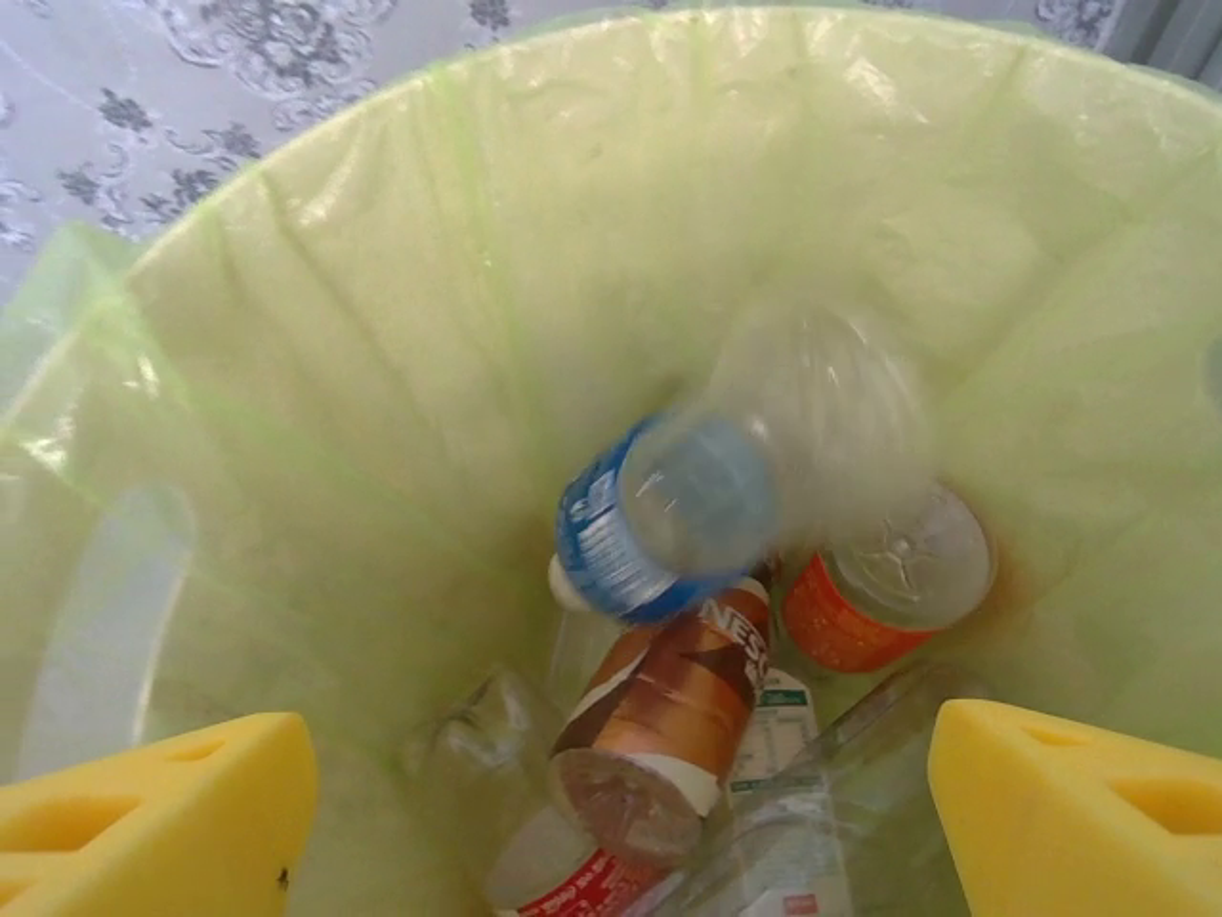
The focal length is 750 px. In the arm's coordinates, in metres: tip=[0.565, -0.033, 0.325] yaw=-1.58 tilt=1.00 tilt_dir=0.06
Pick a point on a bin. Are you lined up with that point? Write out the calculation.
Bin: pixel (298, 428)
Spot straight below the gripper: (686, 847)
Gap right in the picture ≈ -0.089 m
Gap up in the picture ≈ 0.092 m
Picture right, in the arm's axes = (cos(yaw), sin(yaw)) = (cos(-1.58), sin(-1.58)) = (-0.009, -1.000)
Picture up, in the arm's axes = (-sin(yaw), cos(yaw)) = (1.000, -0.009)
Move = gap right × picture right + gap up × picture up = -0.089 × (-0.009, -1.000) + 0.092 × (1.000, -0.009) = (0.093, 0.088) m
Target = tip + move = (0.565, -0.033) + (0.093, 0.088) = (0.658, 0.055) m
Length of the move = √(0.093² + 0.088²) = 0.128 m
Lined up (within 0.02 m)? 0.128 ≥ 0.02, so no
